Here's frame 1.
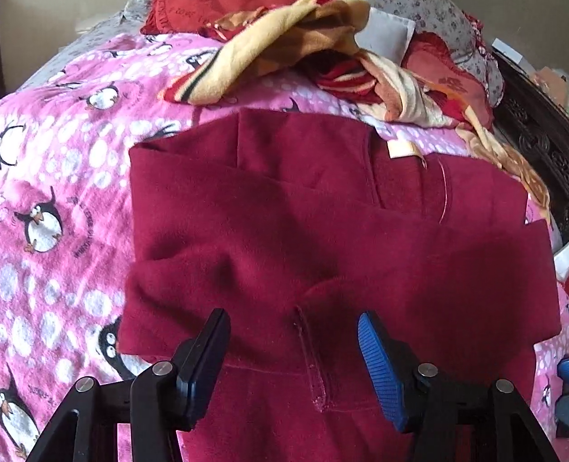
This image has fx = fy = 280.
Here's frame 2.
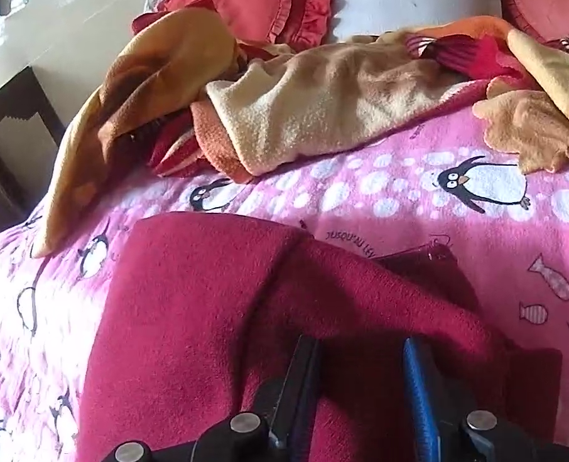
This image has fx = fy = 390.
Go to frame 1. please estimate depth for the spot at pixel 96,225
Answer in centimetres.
~16.1 cm
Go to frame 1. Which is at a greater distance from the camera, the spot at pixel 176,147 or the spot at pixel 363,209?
the spot at pixel 363,209
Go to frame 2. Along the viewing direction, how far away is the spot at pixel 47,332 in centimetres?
~28.3 cm
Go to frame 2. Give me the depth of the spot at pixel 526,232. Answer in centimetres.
~15.4 cm
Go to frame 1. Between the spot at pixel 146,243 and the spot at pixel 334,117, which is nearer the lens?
the spot at pixel 146,243
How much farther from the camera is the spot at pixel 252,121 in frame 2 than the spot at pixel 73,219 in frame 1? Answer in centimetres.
9.7 cm
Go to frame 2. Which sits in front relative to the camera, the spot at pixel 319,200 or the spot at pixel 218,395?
the spot at pixel 218,395
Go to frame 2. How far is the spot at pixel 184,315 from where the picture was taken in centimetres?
~14.2 cm
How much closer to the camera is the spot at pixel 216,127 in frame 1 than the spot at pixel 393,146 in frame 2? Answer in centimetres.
6.0 cm
